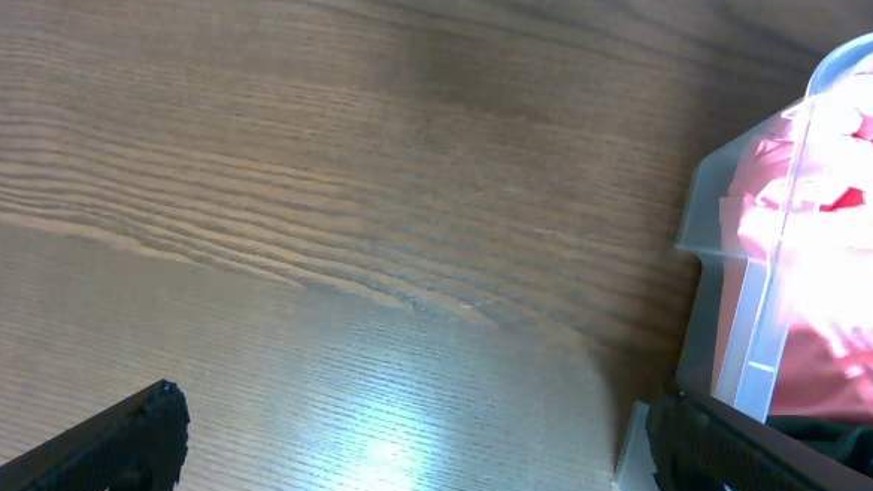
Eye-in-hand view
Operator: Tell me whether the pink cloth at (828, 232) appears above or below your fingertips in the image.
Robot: The pink cloth at (828, 232) appears above the fingertips in the image.
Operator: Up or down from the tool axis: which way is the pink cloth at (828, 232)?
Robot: Go down.
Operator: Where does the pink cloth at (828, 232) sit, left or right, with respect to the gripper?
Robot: Confirmed: right.
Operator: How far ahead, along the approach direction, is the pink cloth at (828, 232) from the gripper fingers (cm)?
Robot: Estimated 12.1 cm.
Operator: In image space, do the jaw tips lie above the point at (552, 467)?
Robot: Yes.
